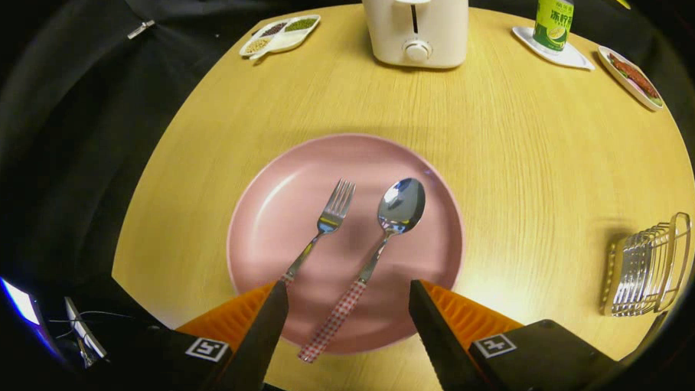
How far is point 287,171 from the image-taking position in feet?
0.809

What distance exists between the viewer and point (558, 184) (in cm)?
18.7

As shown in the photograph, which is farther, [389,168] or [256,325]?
[389,168]

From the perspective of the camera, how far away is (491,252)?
18.4cm

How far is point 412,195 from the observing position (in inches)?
8.15

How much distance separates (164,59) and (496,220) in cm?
100.3

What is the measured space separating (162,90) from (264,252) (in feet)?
2.665

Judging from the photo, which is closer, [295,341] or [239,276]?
[295,341]

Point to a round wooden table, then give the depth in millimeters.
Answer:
[542, 160], 202 millimeters

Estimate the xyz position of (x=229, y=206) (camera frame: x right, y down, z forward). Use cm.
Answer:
(-13.5, 1.4, 26.5)

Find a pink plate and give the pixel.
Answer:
(268, 212)

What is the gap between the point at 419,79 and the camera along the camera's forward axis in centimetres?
28.6

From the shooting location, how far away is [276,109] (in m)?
0.318

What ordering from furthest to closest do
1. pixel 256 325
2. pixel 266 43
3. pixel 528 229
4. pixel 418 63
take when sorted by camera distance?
pixel 266 43 > pixel 418 63 > pixel 528 229 > pixel 256 325

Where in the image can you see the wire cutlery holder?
(646, 266)

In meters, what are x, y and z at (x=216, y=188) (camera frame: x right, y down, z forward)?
(-0.161, -0.009, 0.281)

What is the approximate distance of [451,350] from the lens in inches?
2.85

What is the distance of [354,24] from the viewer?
1.318 ft

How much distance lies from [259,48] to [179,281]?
0.500 metres

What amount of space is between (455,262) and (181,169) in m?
0.375
